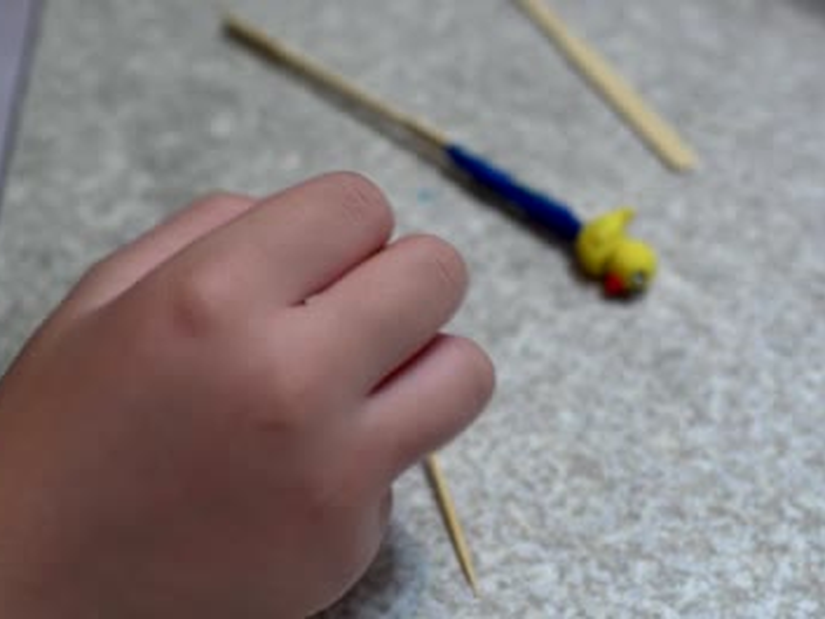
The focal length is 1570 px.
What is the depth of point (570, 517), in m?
0.371
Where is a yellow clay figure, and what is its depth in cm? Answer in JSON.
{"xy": [615, 254], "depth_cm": 41.6}
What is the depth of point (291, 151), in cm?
45.8
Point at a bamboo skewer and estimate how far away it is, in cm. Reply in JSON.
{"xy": [331, 80], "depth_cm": 47.8}
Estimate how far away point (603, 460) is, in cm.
38.1
